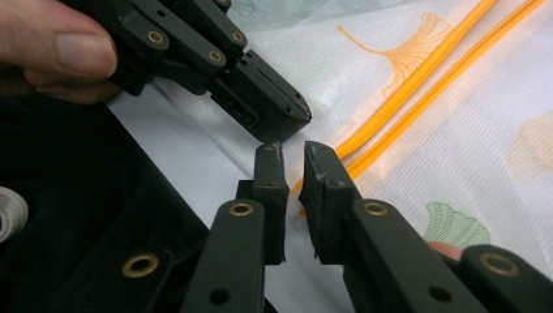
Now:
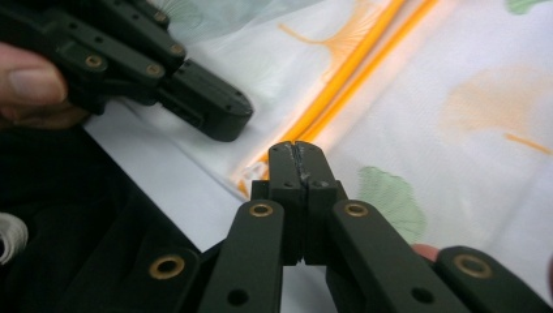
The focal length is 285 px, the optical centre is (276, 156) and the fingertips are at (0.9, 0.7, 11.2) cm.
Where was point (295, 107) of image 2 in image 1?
[352, 119]
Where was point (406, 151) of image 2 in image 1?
[479, 190]
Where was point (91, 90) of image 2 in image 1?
[144, 69]
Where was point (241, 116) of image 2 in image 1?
[300, 121]
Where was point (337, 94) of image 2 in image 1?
[399, 111]
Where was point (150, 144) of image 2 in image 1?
[183, 134]
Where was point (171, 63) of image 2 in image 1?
[232, 51]
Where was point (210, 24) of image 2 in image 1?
[259, 15]
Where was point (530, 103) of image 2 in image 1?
out of view
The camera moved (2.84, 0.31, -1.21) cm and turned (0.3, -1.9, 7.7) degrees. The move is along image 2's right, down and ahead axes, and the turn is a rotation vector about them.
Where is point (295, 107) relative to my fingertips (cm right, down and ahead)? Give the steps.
Match in image 1: (352, 119)
Lens distortion: small
Corrected for the turn = (352, 119) rotated by (-0.3, 1.9, -7.7) degrees = (357, 110)
Parallax in x = 357 − 295 = 62 px
Pixels from centre = 357 − 276 = 81 px
Depth = (focal length × move right − pixels from centre × move ahead) / parallax = (285 × 2.84 − 81 × (-1.21)) / 62 = (809.4 − (-98.01)) / 62 = 907.41 / 62 = 14.6 cm
Right of the camera = (x − centre x) × depth / focal length = (295 − 276) × 14.6 / 285 = 1.0 cm
Down from the camera = (y − centre y) × depth / focal length = (107 − 156) × 14.6 / 285 = -2.5 cm
Offset = (right, down, depth) − fingertips = (1.0, -2.5, 14.6) − (0.9, 0.7, 11.2) = (0.1, -3.2, 3.4) cm
Between the fingers? no
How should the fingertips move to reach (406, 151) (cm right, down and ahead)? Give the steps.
Match in image 1: (479, 190)
Lens distortion: small
Corrected for the turn = (479, 190) rotated by (-0.3, 1.9, -7.7) degrees = (497, 164)
Parallax in x = 497 − 406 = 91 px
Pixels from centre = 497 − 276 = 221 px
Depth = (focal length × move right − pixels from centre × move ahead) / parallax = (285 × 2.84 − 221 × (-1.21)) / 91 = (809.4 − (-267.41)) / 91 = 1076.81 / 91 = 11.8 cm
Right of the camera = (x − centre x) × depth / focal length = (406 − 276) × 11.8 / 285 = 5.4 cm
Down from the camera = (y − centre y) × depth / focal length = (151 − 156) × 11.8 / 285 = -0.2 cm
Offset = (right, down, depth) − fingertips = (5.4, -0.2, 11.8) − (0.9, 0.7, 11.2) = (4.5, -0.9, 0.6) cm
Between the fingers? maybe
